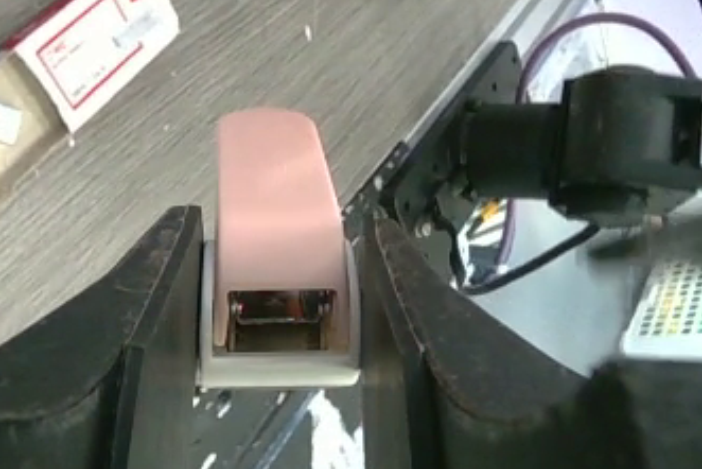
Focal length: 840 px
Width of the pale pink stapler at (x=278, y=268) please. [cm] 2.4
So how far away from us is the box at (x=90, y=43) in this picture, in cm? 31.3
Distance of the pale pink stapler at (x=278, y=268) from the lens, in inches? 5.3
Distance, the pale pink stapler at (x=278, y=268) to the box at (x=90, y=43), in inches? 7.9
